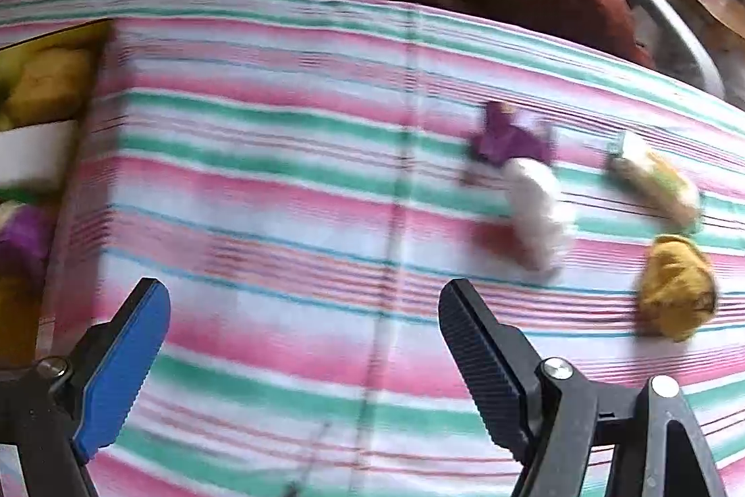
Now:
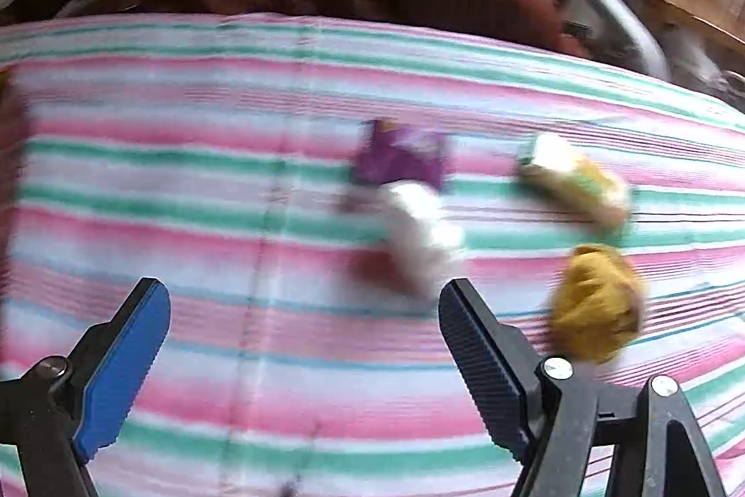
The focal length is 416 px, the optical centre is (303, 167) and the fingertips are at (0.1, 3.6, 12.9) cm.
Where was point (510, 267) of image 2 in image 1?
[604, 249]
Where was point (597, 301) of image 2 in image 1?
[681, 282]
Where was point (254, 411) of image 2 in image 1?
[391, 371]
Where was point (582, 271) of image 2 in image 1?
[668, 256]
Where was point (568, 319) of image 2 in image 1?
[654, 299]
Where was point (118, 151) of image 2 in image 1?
[232, 109]
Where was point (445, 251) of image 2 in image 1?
[561, 225]
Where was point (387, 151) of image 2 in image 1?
[505, 131]
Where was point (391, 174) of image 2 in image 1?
[508, 153]
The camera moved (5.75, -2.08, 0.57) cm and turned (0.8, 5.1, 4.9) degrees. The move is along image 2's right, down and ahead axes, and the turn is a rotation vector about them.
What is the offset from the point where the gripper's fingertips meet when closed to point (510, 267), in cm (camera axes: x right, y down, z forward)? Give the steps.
Same point in image 1: (604, 249)
Lens distortion: too large to triangulate
Estimated depth ≈ 23.6 cm
Right of the camera ≈ 13.2 cm
Down from the camera ≈ 6.4 cm
From the fingertips = (right, down, depth) - fingertips = (13.2, 6.4, 23.6) - (0.1, 3.6, 12.9) = (13.1, 2.8, 10.7) cm
If I closed now, would that point be between the fingertips? no
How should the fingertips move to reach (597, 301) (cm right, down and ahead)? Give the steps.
Same point in image 1: (681, 282)
Lens distortion: large, but it has little effect on this depth
Corrected for the turn = (681, 282) rotated by (-0.8, -5.1, -4.9) degrees = (627, 251)
Shift in y = 251 - 301 = -50 px
Pixels from centre = 251 - 167 = 84 px
Depth = (focal length * move down - pixels from centre * move ahead) / shift = (416 * (-2.08) - 84 * 0.57) / (-50) = (-865.28 - 47.88) / (-50) = -913.16 / (-50) = 18.3 cm
Right of the camera ≈ 16.7 cm
Down from the camera ≈ 7.6 cm
From the fingertips = (right, down, depth) - fingertips = (16.7, 7.6, 18.3) - (0.1, 3.6, 12.9) = (16.6, 4.0, 5.4) cm
If I closed now, would that point be between the fingertips? no
